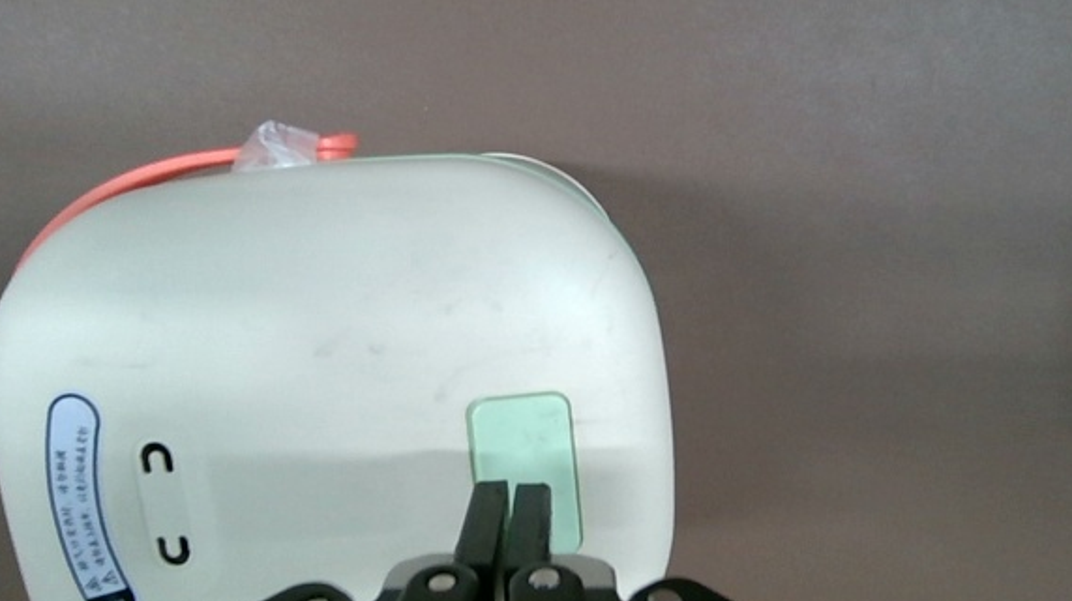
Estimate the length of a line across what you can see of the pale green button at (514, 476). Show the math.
Physical size ≈ 2.6 cm
Edges: (474, 481), (577, 470)
Apparent size = √((577 - 474)² + (481 - 470)²) = 104 px
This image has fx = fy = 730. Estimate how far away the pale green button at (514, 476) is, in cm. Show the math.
Distance = focal length · physical size / apparent size = 730 · 2.6 / 104 = 18.2 cm
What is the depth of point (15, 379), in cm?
18.0
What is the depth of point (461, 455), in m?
0.180
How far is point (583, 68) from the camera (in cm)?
34.6
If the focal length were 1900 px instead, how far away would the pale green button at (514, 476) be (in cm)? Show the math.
Distance = focal length · physical size / apparent size = 1900 · 2.6 / 104 = 47.5 cm
